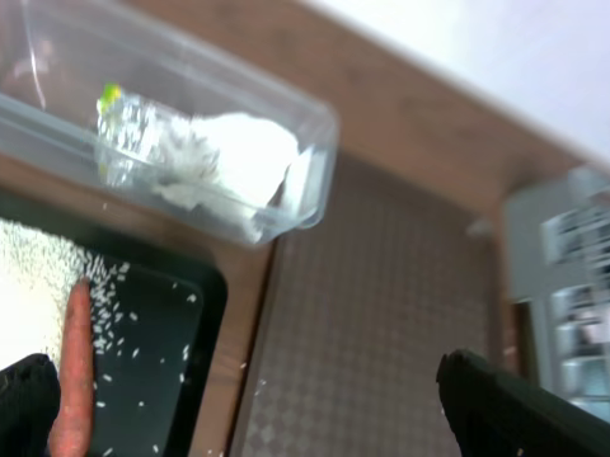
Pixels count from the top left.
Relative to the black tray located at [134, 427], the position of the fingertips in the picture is higher.
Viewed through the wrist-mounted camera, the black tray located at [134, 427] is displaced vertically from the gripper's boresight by 8 inches down.
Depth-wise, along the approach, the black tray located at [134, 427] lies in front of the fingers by 6 inches.
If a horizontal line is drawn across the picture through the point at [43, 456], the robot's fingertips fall above it.
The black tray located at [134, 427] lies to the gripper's left.
